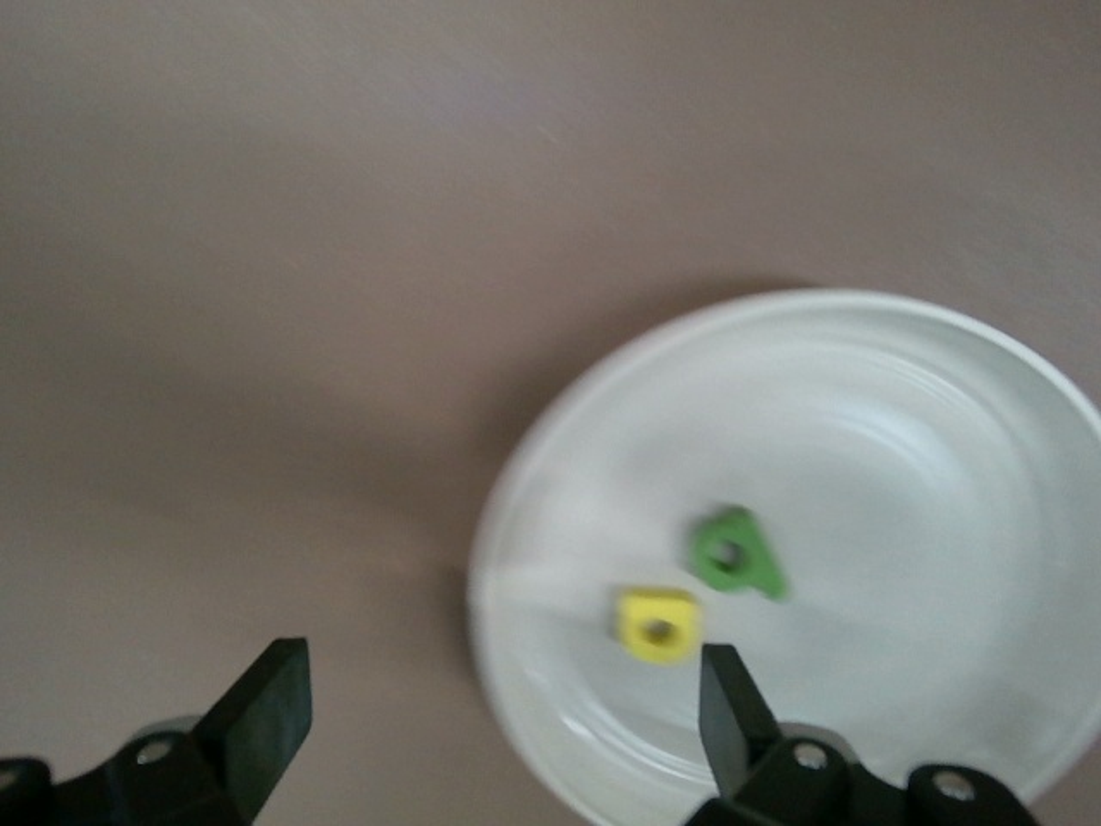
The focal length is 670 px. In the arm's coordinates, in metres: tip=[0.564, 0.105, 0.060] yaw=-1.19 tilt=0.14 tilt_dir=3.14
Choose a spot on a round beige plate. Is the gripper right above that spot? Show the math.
Round beige plate: at (929, 431)
Where the gripper would land: (526, 568)
Error right in the image ≈ 0.125 m
Error up in the image ≈ 0.043 m
Image right, in the arm's axes = (cos(yaw), sin(yaw)) = (cos(-1.19), sin(-1.19)) = (0.372, -0.928)
Image up, in the arm's axes = (-sin(yaw), cos(yaw)) = (0.928, 0.372)
Move = error right · image right + error up · image up = 0.125 · (0.372, -0.928) + 0.043 · (0.928, 0.372) = (0.086, -0.100) m
Target = tip + move = (0.564, 0.105) + (0.086, -0.100) = (0.650, 0.005) m
Distance to move = √(0.086² + (-0.100)²) = 0.132 m
Lined up (within 0.02 m)? 0.132 ≥ 0.02, so no
